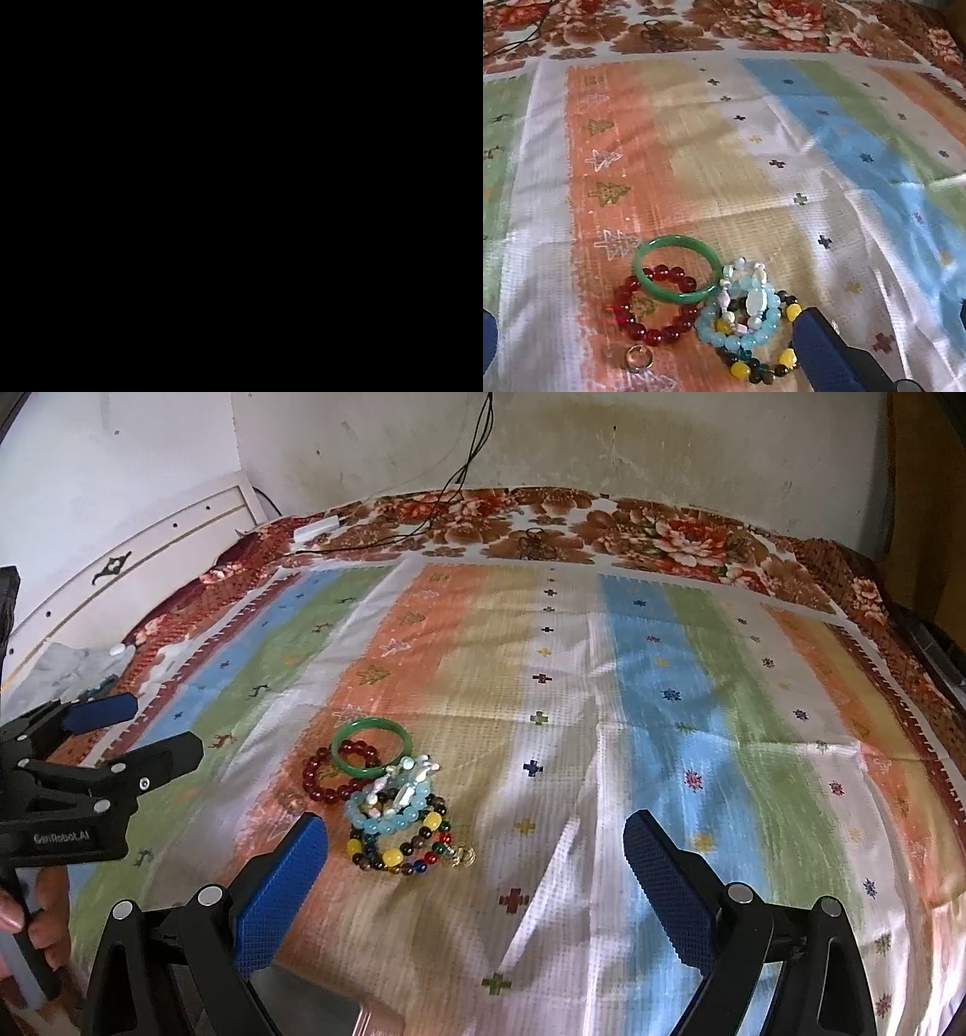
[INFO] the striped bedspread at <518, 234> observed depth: 29.9 cm
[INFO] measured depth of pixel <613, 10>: 77.1 cm
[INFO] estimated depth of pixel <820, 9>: 87.8 cm
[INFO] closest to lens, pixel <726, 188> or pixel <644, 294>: pixel <644, 294>
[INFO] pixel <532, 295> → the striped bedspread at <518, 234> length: 7.3 cm
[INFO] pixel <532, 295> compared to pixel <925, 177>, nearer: pixel <532, 295>
